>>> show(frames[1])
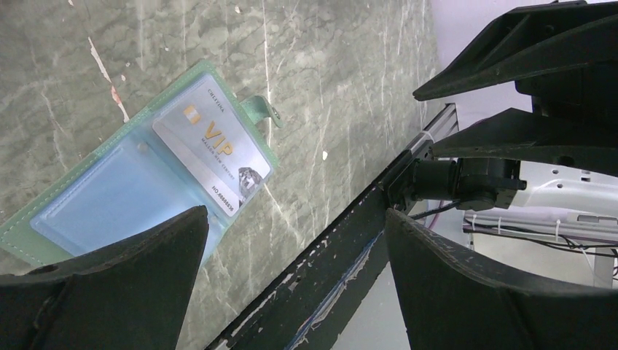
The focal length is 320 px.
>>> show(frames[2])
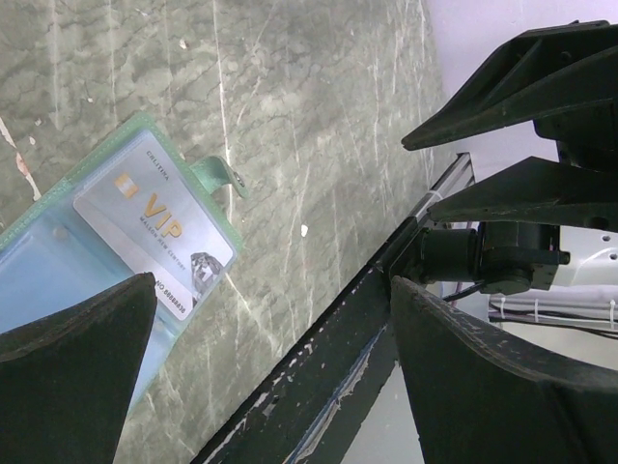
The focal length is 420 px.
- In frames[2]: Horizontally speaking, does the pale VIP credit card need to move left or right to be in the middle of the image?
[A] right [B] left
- A
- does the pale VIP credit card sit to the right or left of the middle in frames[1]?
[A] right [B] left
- B
